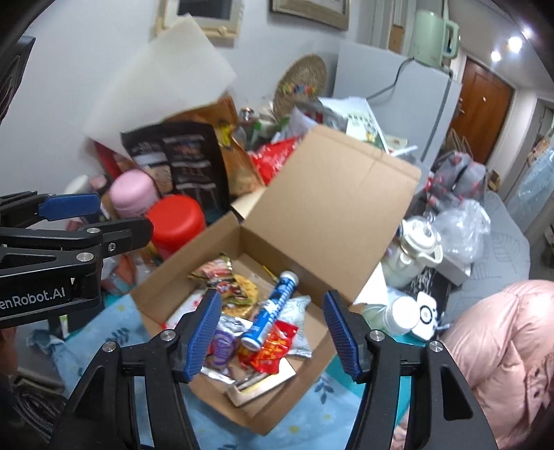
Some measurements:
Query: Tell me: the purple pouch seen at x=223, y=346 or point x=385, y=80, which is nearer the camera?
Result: The purple pouch seen at x=223, y=346.
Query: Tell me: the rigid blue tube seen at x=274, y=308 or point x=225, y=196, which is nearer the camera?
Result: The rigid blue tube seen at x=274, y=308.
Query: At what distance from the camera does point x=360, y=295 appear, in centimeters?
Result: 31.4 cm.
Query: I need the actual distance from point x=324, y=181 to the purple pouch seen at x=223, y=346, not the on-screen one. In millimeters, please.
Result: 304 mm.
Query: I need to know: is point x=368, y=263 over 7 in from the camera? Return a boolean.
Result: True
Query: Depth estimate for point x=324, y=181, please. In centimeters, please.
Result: 34.3 cm.
